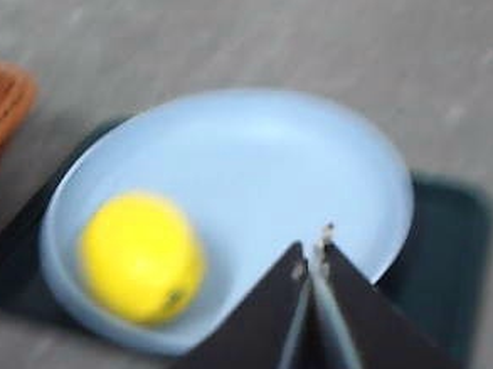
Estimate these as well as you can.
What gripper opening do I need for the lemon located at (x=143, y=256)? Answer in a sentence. To grasp the lemon located at (x=143, y=256), the gripper must open about 6.5 cm.
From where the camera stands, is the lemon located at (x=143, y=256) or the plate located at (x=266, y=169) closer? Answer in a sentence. Measured from the camera, the closer of the lemon located at (x=143, y=256) and the plate located at (x=266, y=169) is the lemon.
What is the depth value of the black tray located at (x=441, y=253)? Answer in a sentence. The black tray located at (x=441, y=253) sits 42.2 cm from the camera.
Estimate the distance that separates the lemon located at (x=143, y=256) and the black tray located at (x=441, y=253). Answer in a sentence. Taking depth into account, the lemon located at (x=143, y=256) and the black tray located at (x=441, y=253) are 16.5 cm apart.
